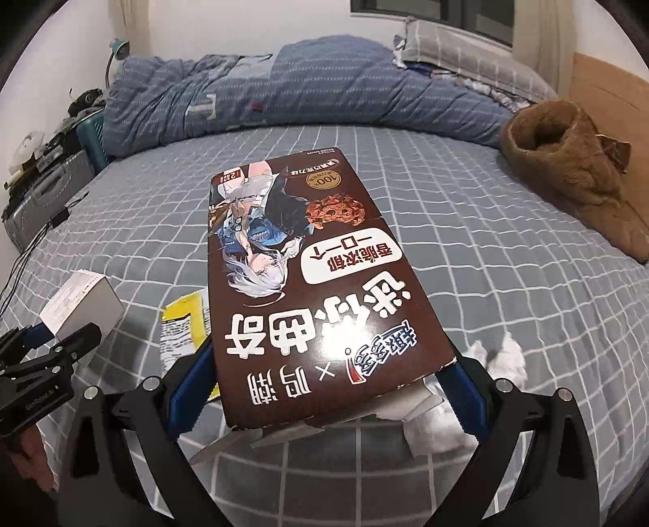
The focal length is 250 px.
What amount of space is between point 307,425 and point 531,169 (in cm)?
61.3

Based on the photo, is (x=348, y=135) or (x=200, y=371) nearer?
(x=200, y=371)

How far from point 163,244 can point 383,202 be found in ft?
1.045

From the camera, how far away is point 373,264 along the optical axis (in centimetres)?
10.5

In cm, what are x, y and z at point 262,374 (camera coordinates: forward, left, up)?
(8.2, 2.5, -4.0)

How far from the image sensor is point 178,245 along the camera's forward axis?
0.287 m

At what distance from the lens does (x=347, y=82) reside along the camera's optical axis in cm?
56.0

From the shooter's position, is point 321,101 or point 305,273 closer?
point 305,273

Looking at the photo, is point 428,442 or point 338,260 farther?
point 428,442

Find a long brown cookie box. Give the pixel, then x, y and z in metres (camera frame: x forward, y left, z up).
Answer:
(308, 292), at (0.099, 0.009, -0.011)

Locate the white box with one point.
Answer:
(81, 307)

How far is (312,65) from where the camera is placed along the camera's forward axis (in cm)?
54.9

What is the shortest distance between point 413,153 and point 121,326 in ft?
2.043

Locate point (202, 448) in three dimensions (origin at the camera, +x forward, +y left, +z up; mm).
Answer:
(128, 94, -135)

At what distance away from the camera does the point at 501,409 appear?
5.3cm

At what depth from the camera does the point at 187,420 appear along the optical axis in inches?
2.44

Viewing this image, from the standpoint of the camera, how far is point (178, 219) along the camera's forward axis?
33.2 cm

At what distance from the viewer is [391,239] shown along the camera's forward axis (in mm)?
112

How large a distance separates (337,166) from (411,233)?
0.177m
